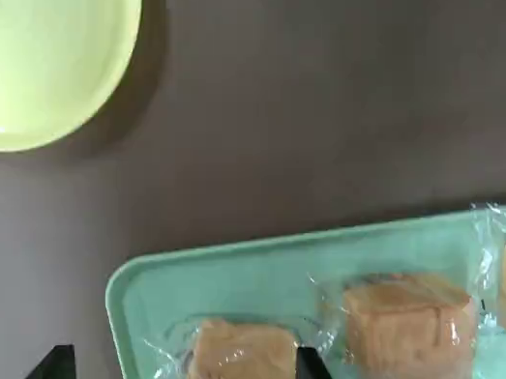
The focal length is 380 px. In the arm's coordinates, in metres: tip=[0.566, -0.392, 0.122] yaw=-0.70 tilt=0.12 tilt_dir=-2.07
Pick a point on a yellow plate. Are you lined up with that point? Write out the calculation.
Yellow plate: pixel (3, 71)
Going straight down, the gripper lands at: (195, 259)
Error right in the image ≈ -0.123 m
Error up in the image ≈ 0.130 m
Image right, in the arm's axes = (cos(yaw), sin(yaw)) = (cos(-0.70), sin(-0.70)) = (0.765, -0.644)
Image up, in the arm's axes = (-sin(yaw), cos(yaw)) = (0.644, 0.765)
Move = error right · image right + error up · image up = -0.123 · (0.765, -0.644) + 0.130 · (0.644, 0.765) = (-0.010, 0.179) m
Goal = tip + move = (0.566, -0.392) + (-0.010, 0.179) = (0.556, -0.213) m
Distance to move = √((-0.010)² + 0.179²) = 0.179 m
Lined up (within 0.02 m)? 0.179 ≥ 0.02, so no
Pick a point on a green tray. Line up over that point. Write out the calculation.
Green tray: pixel (258, 277)
Going straight down, the gripper lands at: (195, 259)
Error right in the image ≈ 0.048 m
Error up in the image ≈ -0.015 m
Image right, in the arm's axes = (cos(yaw), sin(yaw)) = (cos(-0.70), sin(-0.70)) = (0.765, -0.644)
Image up, in the arm's axes = (-sin(yaw), cos(yaw)) = (0.644, 0.765)
Move = error right · image right + error up · image up = 0.048 · (0.765, -0.644) + (-0.015) · (0.644, 0.765) = (0.027, -0.042) m
Goal = tip + move = (0.566, -0.392) + (0.027, -0.042) = (0.593, -0.434) m
Distance to move = √(0.027² + (-0.042)²) = 0.050 m
Lined up already (within 0.02 m)? 0.050 ≥ 0.02, so no
